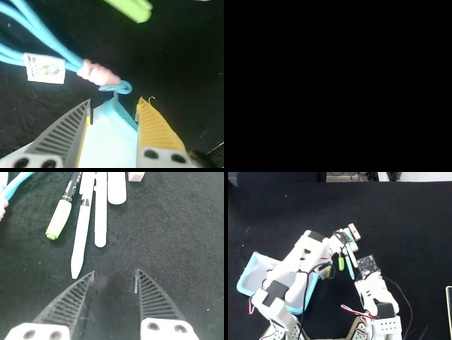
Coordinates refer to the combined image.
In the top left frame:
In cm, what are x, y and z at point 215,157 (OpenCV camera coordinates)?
(14.9, 10.5, 21.9)

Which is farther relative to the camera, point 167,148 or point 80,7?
point 80,7

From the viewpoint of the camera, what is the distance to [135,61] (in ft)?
0.480

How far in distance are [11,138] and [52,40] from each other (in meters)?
0.130

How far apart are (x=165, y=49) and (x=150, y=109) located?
59 mm

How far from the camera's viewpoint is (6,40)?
0.434 feet

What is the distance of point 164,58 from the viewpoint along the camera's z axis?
0.484 feet

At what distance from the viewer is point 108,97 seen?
0.164 meters

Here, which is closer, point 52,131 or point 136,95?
point 52,131

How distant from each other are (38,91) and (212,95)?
7.10 inches

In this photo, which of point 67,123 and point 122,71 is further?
point 122,71

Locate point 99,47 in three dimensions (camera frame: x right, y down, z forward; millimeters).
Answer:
(-8, -30, 140)

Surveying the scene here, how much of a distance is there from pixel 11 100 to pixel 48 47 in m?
0.070

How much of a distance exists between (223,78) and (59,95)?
0.544 ft

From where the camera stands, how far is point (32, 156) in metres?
0.073

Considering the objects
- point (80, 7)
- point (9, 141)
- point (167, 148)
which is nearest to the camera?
point (167, 148)

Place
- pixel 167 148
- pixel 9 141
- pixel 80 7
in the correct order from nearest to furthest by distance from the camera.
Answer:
1. pixel 167 148
2. pixel 80 7
3. pixel 9 141

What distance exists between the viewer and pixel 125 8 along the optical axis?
11.8 cm

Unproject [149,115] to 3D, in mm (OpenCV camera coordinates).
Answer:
(29, 23, 111)

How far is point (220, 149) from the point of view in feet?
0.697

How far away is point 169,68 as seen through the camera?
0.152 m

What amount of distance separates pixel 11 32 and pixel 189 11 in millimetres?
145

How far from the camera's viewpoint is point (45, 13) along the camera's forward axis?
0.413 ft
